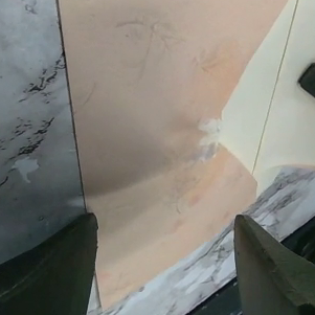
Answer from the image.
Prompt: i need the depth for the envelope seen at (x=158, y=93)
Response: 13.9 centimetres

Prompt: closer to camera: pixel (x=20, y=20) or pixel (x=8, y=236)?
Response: Pixel (x=20, y=20)

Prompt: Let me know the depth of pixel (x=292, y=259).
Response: 9.6 centimetres

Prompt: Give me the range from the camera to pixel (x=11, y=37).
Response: 9.6 centimetres

